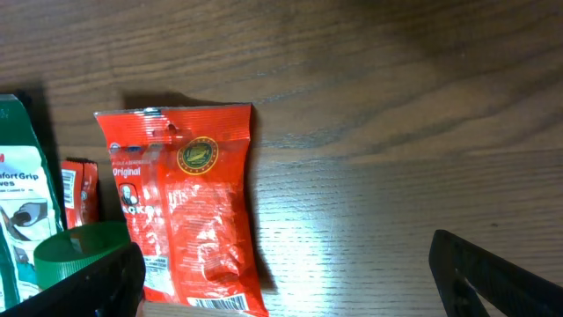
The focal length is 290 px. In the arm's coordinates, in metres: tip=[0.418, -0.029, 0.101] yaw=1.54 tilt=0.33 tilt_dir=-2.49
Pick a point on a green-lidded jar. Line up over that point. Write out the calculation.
Green-lidded jar: at (79, 246)
Going straight down, the gripper lands at: (313, 180)
Error right in the picture: about -0.169 m
Error up in the picture: about -0.051 m
Picture right, in the arm's axes = (cos(yaw), sin(yaw)) = (cos(1.54), sin(1.54)) = (0.031, 1.000)
Picture up, in the arm's axes = (-sin(yaw), cos(yaw)) = (-1.000, 0.031)
Move = error right * picture right + error up * picture up = -0.169 * (0.031, 1.000) + (-0.051) * (-1.000, 0.031) = (0.046, -0.171) m
New position = tip + move = (0.418, -0.029) + (0.046, -0.171) = (0.464, -0.200) m
Distance to move = sqrt(0.046^2 + (-0.171)^2) = 0.177 m
Lined up to begin with (within 0.02 m)? 0.177 >= 0.02, so no
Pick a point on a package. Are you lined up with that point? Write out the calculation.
Package: at (79, 171)
Going straight down, the gripper lands at: (313, 180)
Error right in the picture: about -0.199 m
Error up in the picture: about -0.003 m
Picture right, in the arm's axes = (cos(yaw), sin(yaw)) = (cos(1.54), sin(1.54)) = (0.031, 1.000)
Picture up, in the arm's axes = (-sin(yaw), cos(yaw)) = (-1.000, 0.031)
Move = error right * picture right + error up * picture up = -0.199 * (0.031, 1.000) + (-0.003) * (-1.000, 0.031) = (-0.003, -0.199) m
New position = tip + move = (0.418, -0.029) + (-0.003, -0.199) = (0.415, -0.228) m
Distance to move = sqrt((-0.003)^2 + (-0.199)^2) = 0.199 m
Lined up (within 0.02 m)? 0.199 >= 0.02, so no
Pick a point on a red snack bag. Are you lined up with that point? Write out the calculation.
Red snack bag: at (179, 146)
Going straight down, the gripper lands at: (313, 180)
Error right in the picture: about -0.092 m
Error up in the picture: about 0.024 m
Picture right, in the arm's axes = (cos(yaw), sin(yaw)) = (cos(1.54), sin(1.54)) = (0.031, 1.000)
Picture up, in the arm's axes = (-sin(yaw), cos(yaw)) = (-1.000, 0.031)
Move = error right * picture right + error up * picture up = -0.092 * (0.031, 1.000) + 0.024 * (-1.000, 0.031) = (-0.027, -0.091) m
New position = tip + move = (0.418, -0.029) + (-0.027, -0.091) = (0.391, -0.120) m
Distance to move = sqrt((-0.027)^2 + (-0.091)^2) = 0.095 m
Lined up (within 0.02 m)? 0.095 >= 0.02, so no
